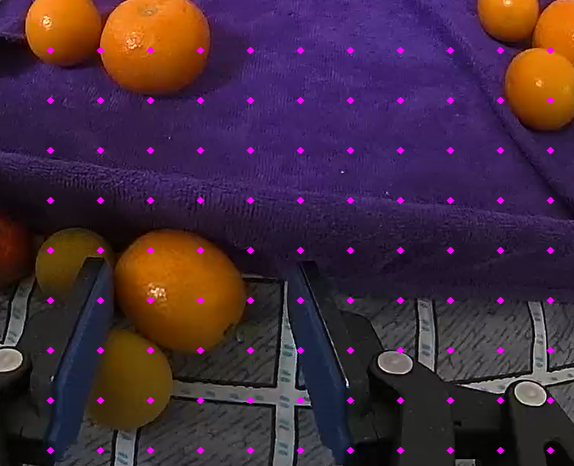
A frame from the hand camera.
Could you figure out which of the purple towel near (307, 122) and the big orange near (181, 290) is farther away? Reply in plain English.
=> The purple towel, I'd say.
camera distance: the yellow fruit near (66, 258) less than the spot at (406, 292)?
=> yes
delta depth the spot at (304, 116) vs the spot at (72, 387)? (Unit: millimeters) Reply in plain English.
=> Roughly 91 millimetres farther from the camera.
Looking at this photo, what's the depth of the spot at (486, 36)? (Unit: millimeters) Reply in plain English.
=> It's roughly 197 millimetres from the lens.
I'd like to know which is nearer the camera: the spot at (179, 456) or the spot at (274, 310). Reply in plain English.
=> Looks like the spot at (179, 456).
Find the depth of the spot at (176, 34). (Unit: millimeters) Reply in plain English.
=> Approximately 146 millimetres.
